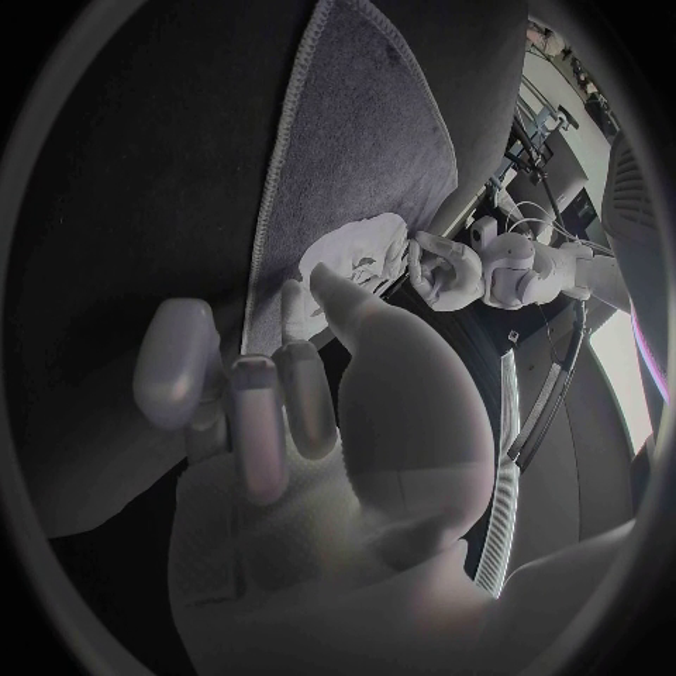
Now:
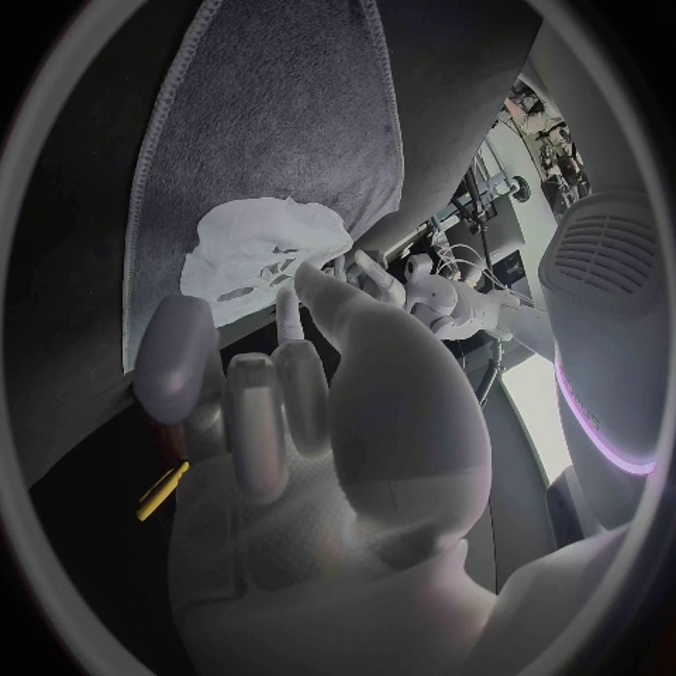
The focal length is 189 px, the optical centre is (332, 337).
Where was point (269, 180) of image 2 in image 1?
[350, 211]
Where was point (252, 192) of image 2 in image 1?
[338, 224]
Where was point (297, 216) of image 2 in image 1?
[370, 229]
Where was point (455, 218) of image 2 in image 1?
[513, 172]
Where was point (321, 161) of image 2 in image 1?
[386, 179]
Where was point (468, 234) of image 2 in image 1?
[529, 185]
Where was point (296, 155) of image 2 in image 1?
[368, 184]
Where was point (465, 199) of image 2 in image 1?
[517, 147]
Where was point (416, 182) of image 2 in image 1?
[467, 157]
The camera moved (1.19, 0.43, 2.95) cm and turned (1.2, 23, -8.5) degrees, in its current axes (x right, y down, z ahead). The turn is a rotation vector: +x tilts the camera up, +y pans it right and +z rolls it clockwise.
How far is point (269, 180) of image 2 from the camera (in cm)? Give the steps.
In image 1: (350, 211)
Lens distortion: too large to triangulate
Estimated depth ~ 10.2 cm
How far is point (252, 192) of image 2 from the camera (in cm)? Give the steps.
In image 1: (338, 224)
Lens distortion: too large to triangulate
Estimated depth ~ 10.1 cm
